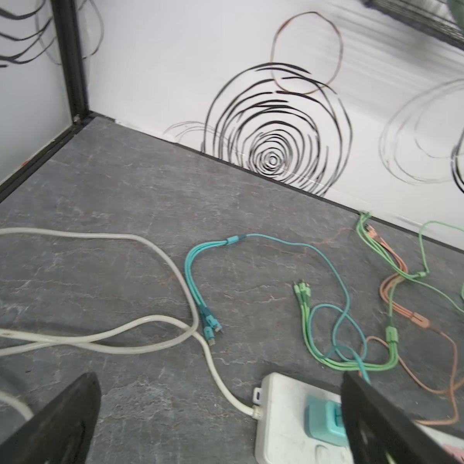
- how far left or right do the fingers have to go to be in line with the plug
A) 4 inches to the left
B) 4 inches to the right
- B
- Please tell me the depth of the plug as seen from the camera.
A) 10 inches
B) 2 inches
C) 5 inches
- A
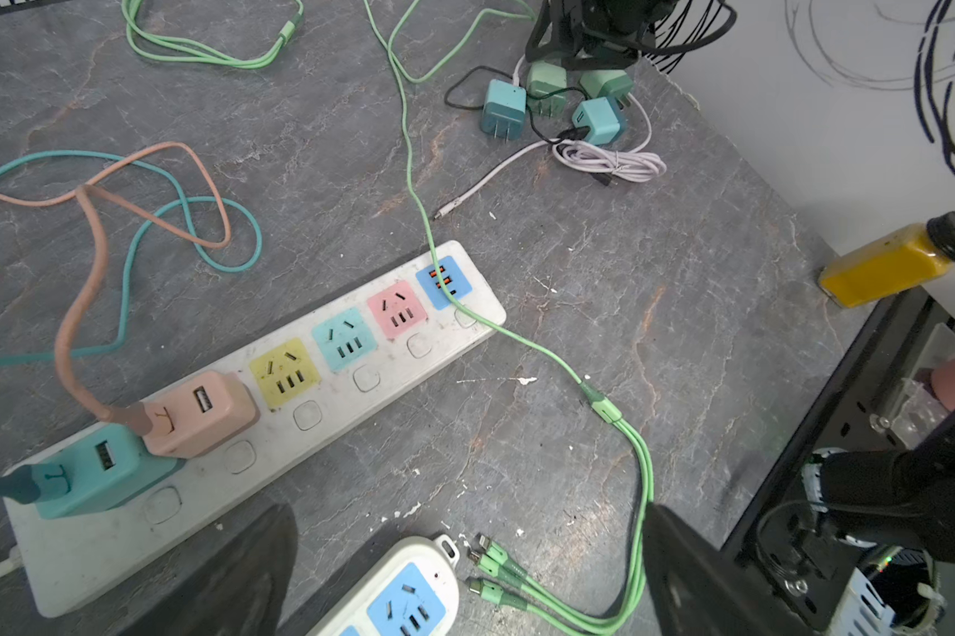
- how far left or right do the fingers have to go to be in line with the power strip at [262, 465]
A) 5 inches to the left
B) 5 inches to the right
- A
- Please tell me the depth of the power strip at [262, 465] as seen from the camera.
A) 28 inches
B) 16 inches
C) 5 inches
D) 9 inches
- D
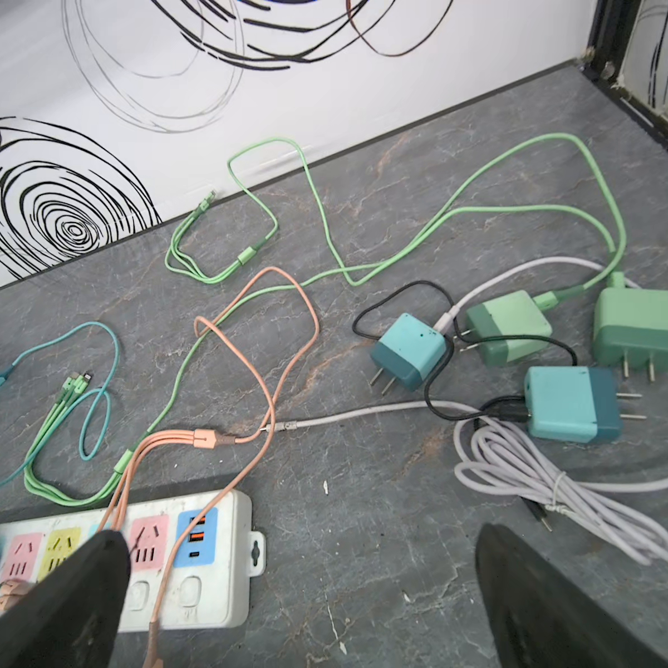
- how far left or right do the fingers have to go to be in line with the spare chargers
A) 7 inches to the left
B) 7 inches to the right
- B
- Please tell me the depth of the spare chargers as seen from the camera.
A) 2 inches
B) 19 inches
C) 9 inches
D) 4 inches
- C
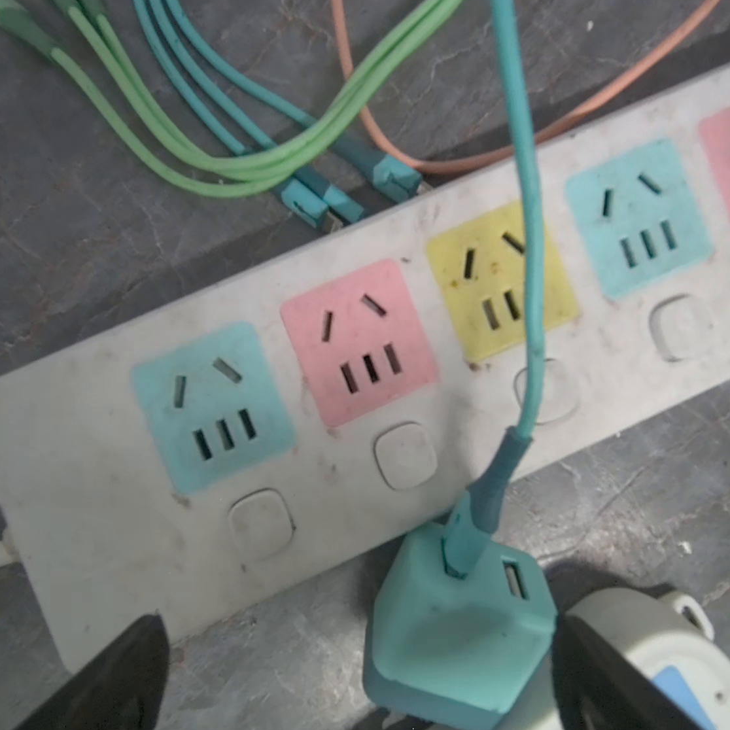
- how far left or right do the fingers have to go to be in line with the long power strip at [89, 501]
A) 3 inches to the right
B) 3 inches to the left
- B
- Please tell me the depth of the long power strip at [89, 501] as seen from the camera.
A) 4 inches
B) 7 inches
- A
